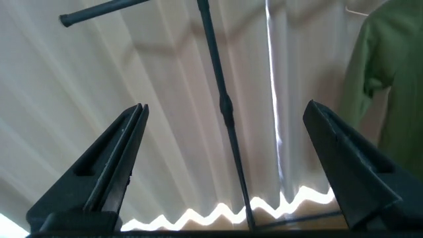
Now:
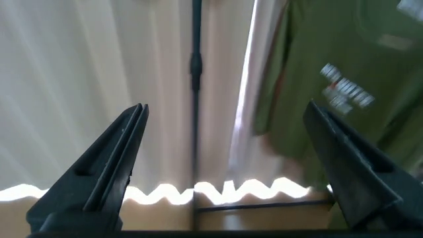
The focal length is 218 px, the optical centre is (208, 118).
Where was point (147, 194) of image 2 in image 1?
[204, 216]
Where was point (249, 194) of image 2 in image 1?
[305, 202]
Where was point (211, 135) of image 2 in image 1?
[254, 154]
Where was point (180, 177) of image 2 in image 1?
[231, 196]
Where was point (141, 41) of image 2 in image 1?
[174, 89]
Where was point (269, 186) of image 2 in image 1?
[324, 192]
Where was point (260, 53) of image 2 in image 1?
[284, 74]
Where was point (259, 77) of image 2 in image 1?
[288, 94]
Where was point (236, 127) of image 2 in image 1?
[277, 143]
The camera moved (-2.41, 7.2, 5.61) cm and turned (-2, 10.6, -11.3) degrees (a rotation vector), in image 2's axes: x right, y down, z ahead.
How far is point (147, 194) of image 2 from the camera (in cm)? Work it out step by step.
In image 1: (204, 216)
Lens distortion: small
Without the rotation = (204, 216) rotated by (2, -10.6, 11.3) degrees = (145, 203)
Shift in y = 203 - 194 = 9 px, too small to triangulate
Estimated depth ≈ 115.3 cm
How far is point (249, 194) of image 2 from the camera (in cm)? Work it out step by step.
In image 1: (305, 202)
Lens distortion: small
Without the rotation = (305, 202) rotated by (2, -10.6, 11.3) degrees = (243, 201)
Shift in y = 201 - 194 = 7 px, too small to triangulate
Estimated depth ≈ 118.1 cm
